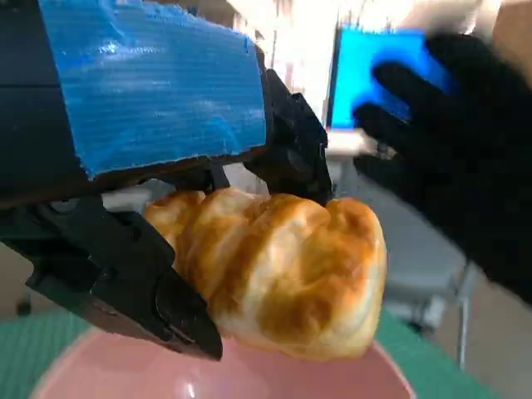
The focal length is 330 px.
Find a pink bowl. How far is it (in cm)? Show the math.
Location: (104, 365)
Edges: (53, 364), (394, 364)
Apparent size = 394 - 53 = 341 px
True size: about 19.3 cm
Depth = focal length * true size / apparent size = 330 * 19.3 / 341 = 18.7 cm
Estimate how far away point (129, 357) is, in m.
0.202
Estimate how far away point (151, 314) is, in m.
0.094
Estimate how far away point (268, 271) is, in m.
0.107
